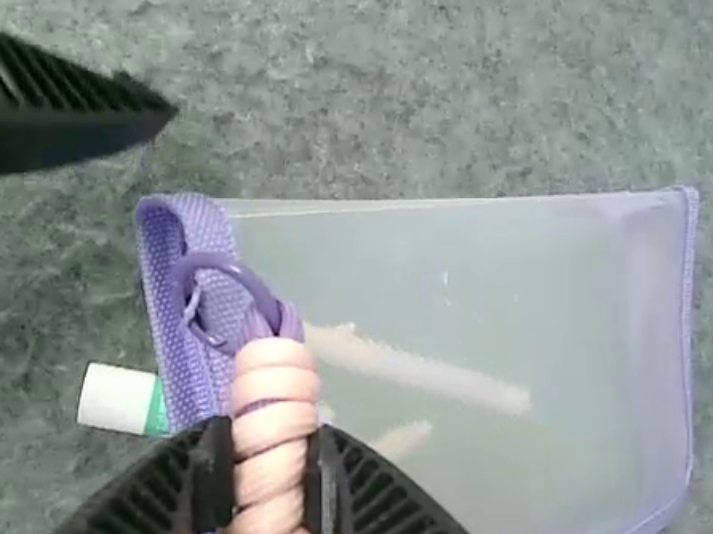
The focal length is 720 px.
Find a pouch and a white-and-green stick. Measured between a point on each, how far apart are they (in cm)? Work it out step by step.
Pouch: at (481, 342), depth ≈ 26.2 cm
White-and-green stick: at (122, 398), depth ≈ 22.2 cm
Offset across the image ≈ 12.1 cm
Depth offset = 26.2 − 22.2 = 4.0 cm
Total distance = √(offset across the image² + depth offset²) = √(12.1² + 4.0²) = 12.7 cm
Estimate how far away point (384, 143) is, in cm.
28.3
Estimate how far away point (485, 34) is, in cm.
30.6
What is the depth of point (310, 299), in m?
0.244
